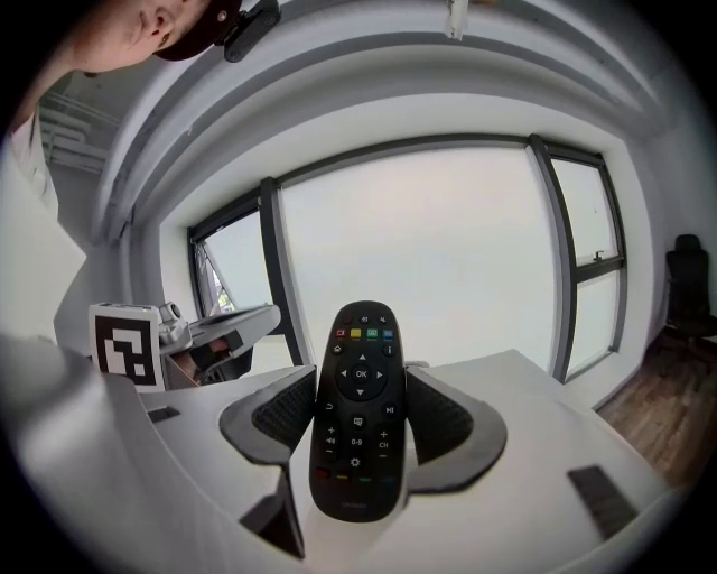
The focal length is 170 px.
Prompt: Is distance camera to the black remote control at pixel (360, 409) smaller than 4.9 centimeters? Write 1 for yes and 0 for no.
Response: 0

Prompt: The spot at pixel (344, 137) is how far from the camera, in centimetres?
Response: Estimated at 64.1 centimeters.

Prompt: How far is the spot at pixel (424, 321) from where the picture was taken, in centimetres?
Response: It's 84.0 centimeters away.

Prompt: Tell me which of the spot at pixel (359, 441) and the spot at pixel (295, 283) sits nearer to the lens.
Response: That's the spot at pixel (359, 441).

